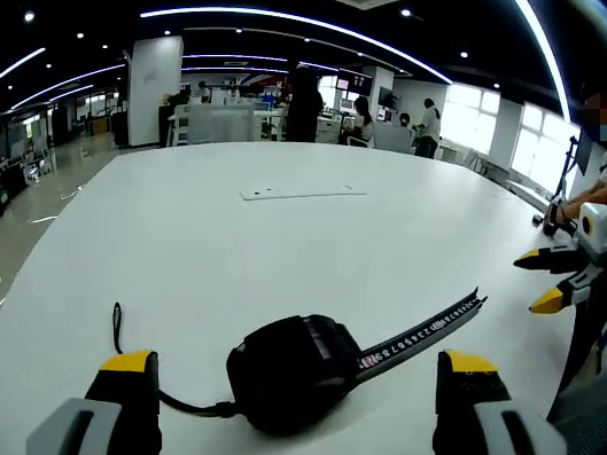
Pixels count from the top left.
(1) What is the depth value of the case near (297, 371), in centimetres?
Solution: Approximately 10.5 cm
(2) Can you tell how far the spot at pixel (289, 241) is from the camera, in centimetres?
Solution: Approximately 35.3 cm
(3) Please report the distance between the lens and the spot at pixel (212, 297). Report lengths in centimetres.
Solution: Approximately 24.0 cm
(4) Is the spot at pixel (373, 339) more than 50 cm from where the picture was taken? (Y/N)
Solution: N
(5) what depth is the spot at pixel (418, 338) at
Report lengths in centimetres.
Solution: Approximately 20.7 cm
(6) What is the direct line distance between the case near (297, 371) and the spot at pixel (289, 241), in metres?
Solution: Approximately 0.253 m
